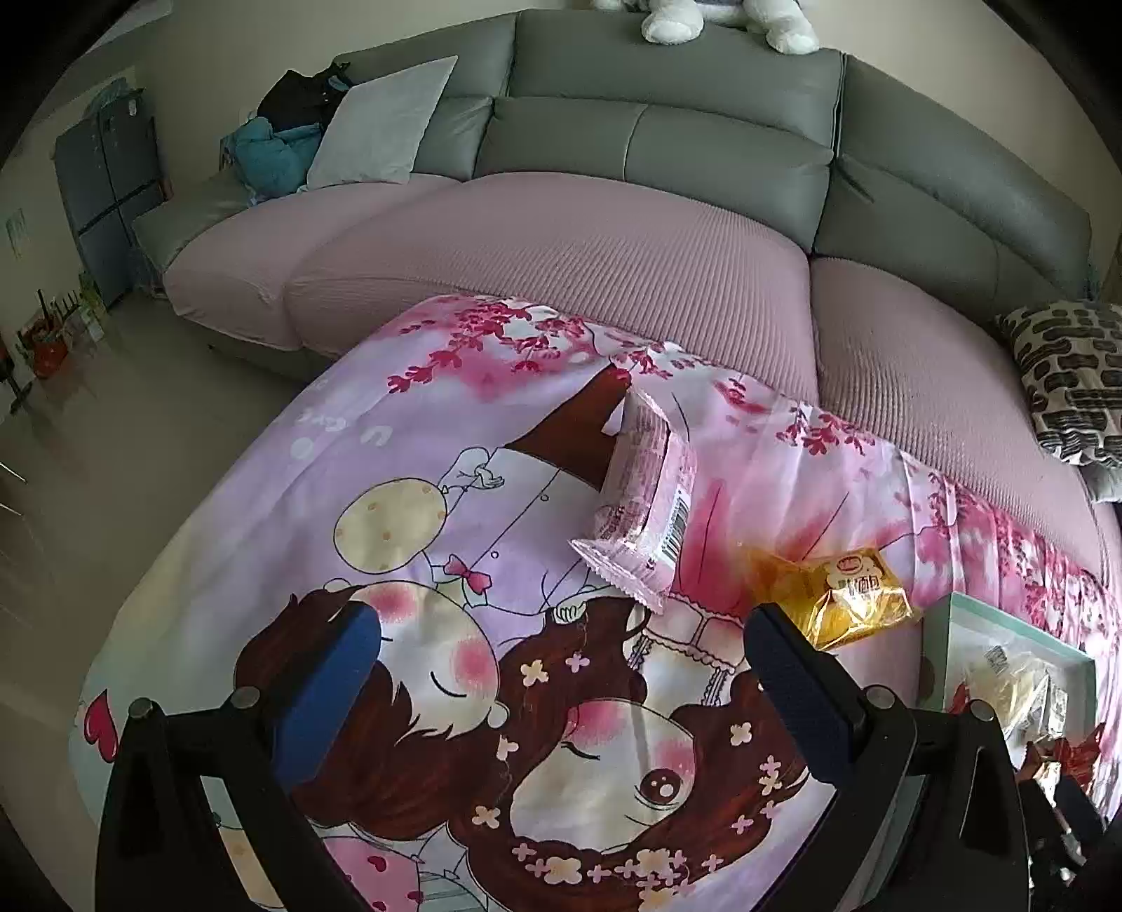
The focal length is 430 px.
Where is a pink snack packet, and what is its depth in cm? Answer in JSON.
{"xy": [642, 495], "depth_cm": 19.9}
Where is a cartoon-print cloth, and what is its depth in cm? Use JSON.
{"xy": [421, 534], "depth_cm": 22.1}
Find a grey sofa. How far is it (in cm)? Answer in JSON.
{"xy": [667, 134], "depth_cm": 61.8}
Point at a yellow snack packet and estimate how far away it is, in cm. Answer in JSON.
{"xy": [839, 586], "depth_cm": 17.0}
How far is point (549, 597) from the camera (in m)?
0.209
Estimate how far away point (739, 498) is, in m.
0.248
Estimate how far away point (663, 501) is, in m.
0.203
